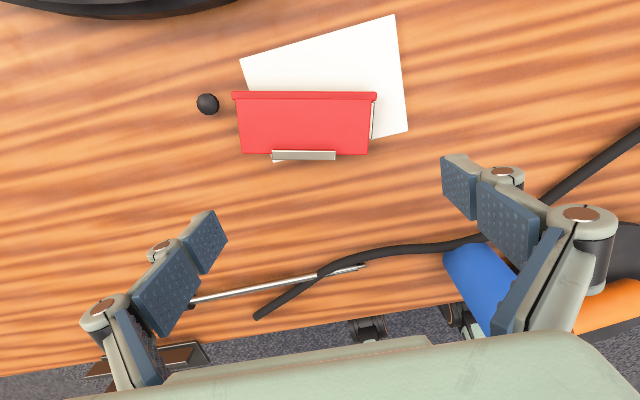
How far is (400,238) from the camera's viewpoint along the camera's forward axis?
32.5cm

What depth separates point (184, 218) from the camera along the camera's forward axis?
32.2 cm

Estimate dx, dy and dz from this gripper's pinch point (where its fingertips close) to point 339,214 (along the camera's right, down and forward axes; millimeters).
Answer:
(19, 15, 144)

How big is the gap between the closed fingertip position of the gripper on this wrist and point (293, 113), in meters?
0.112

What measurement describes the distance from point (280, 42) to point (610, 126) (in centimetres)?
32.2

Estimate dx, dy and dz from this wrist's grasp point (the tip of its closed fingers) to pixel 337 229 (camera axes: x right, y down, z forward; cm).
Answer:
(1.7, 3.3, 15.2)

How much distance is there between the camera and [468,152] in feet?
0.921

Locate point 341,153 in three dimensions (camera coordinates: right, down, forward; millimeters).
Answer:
(20, -44, 260)

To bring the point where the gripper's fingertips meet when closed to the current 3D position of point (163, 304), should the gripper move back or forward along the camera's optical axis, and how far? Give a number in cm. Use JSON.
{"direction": "back", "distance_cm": 5.1}

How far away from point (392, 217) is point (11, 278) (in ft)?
1.648

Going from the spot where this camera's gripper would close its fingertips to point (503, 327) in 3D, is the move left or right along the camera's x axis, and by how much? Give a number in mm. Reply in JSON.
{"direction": "right", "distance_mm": 37}

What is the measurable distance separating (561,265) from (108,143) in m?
0.363

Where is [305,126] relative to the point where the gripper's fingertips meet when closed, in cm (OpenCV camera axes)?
(-1.6, -6.8, 8.0)

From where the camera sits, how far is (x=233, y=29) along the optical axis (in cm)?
24.1

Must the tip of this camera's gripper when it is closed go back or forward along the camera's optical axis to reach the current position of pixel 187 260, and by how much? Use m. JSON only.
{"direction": "back", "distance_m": 0.030}

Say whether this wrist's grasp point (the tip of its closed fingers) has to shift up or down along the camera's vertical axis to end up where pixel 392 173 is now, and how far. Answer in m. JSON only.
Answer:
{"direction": "up", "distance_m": 0.029}

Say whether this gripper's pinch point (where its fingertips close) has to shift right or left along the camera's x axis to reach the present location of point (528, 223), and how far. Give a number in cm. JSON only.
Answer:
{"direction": "right", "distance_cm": 6.5}

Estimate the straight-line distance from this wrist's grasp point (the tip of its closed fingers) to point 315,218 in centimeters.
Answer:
14.9

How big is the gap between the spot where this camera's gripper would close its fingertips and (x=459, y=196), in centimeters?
7.4

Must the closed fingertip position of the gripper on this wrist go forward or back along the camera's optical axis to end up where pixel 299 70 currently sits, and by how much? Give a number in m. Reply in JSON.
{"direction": "forward", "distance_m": 0.081}
